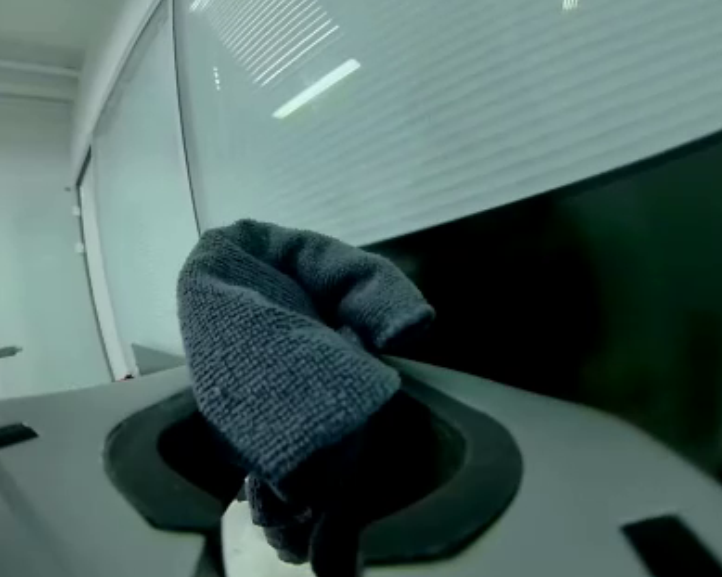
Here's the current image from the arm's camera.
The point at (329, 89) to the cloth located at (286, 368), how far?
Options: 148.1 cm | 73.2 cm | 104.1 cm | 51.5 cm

51.5 cm

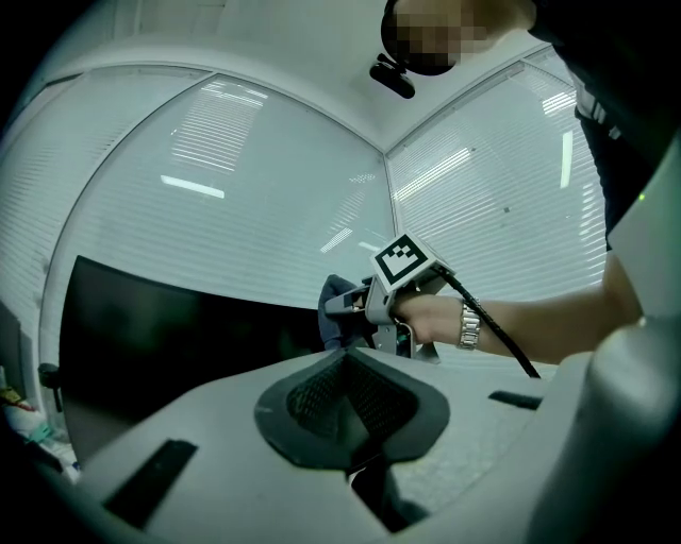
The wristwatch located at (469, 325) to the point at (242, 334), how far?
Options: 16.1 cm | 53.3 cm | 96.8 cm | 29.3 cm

29.3 cm

